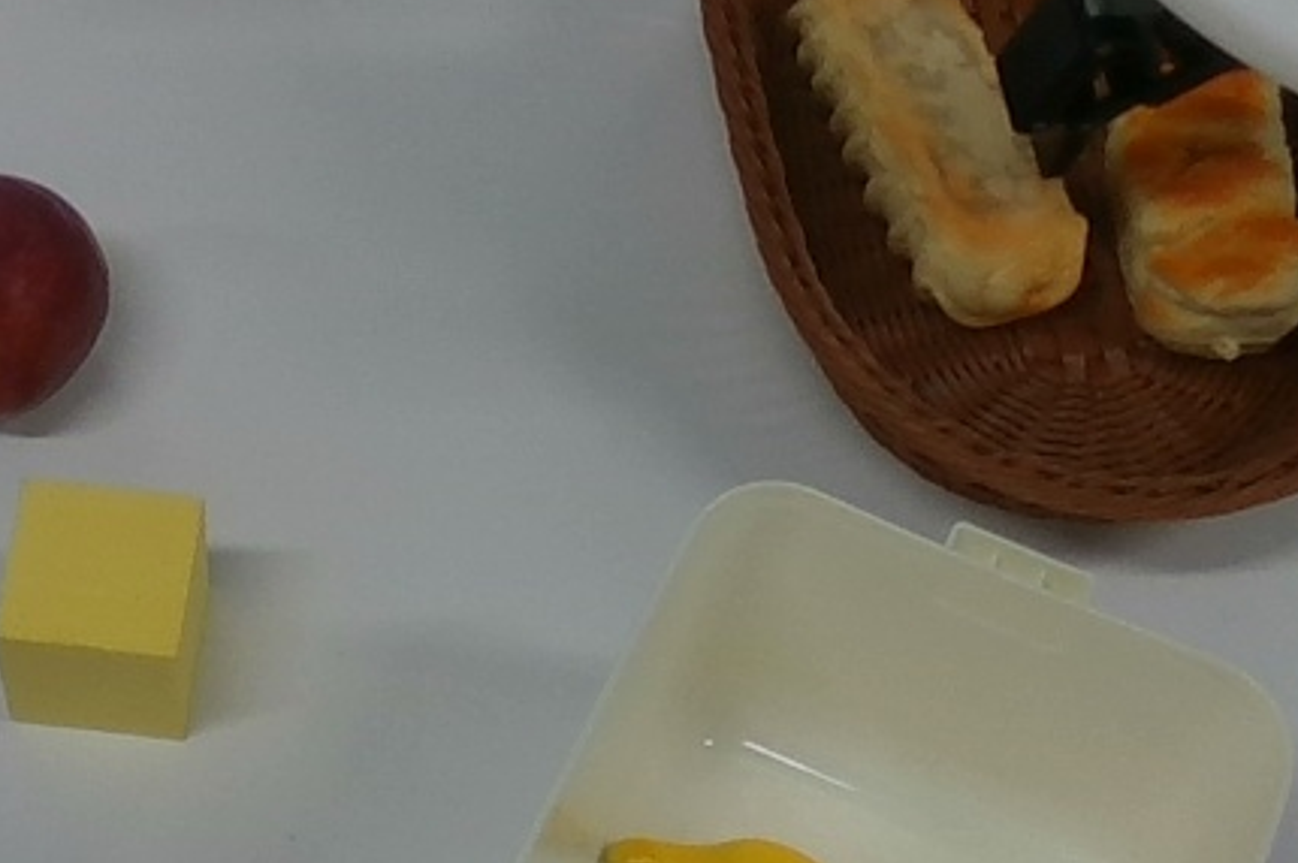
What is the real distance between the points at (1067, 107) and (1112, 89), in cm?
1.7
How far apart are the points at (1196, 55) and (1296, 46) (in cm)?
12.6
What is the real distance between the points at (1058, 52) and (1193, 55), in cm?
4.4
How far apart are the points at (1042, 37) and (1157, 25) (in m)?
0.035
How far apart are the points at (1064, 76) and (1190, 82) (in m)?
0.043
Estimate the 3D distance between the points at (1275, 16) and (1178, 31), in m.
0.112
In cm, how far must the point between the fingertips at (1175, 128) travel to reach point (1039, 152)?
5.5
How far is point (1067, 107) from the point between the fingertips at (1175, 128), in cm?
7.2
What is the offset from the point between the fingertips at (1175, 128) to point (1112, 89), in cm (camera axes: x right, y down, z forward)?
-3.8, 0.1, -6.4
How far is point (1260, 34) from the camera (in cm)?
72.2
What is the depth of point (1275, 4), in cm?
71.8
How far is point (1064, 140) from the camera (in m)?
0.900
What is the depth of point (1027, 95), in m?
0.866
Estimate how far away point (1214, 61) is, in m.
0.837
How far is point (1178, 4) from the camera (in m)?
0.732
